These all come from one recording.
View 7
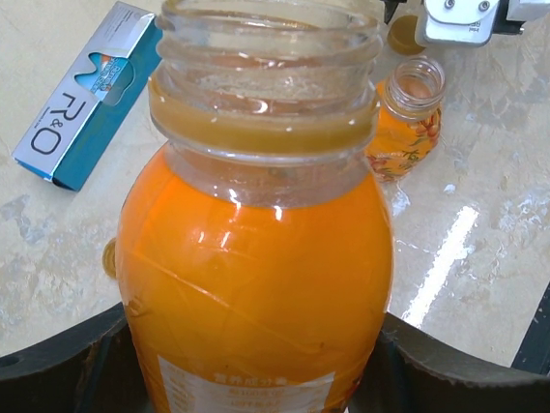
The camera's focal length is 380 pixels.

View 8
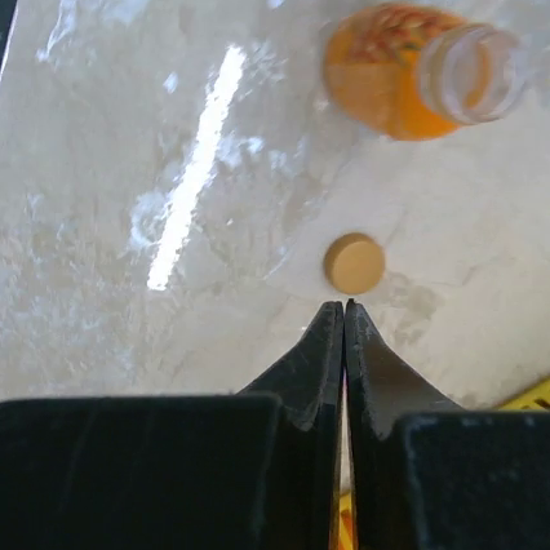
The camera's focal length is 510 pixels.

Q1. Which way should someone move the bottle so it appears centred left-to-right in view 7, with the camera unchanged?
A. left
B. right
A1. A

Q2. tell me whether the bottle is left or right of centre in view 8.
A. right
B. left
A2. A

